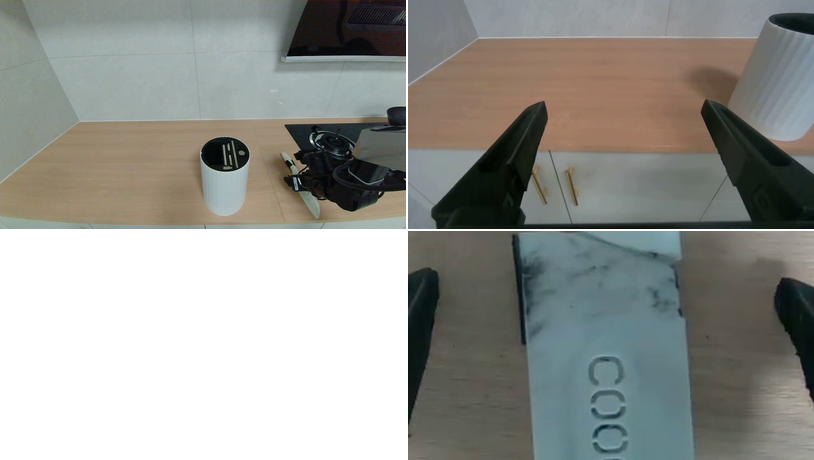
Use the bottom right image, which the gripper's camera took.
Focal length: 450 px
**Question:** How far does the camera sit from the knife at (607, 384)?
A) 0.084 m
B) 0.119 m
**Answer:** B

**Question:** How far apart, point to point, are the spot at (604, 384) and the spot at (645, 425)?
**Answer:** 0.015 m

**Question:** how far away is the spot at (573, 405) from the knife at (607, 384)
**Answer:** 0.010 m

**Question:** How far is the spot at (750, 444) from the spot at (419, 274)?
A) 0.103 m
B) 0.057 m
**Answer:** A

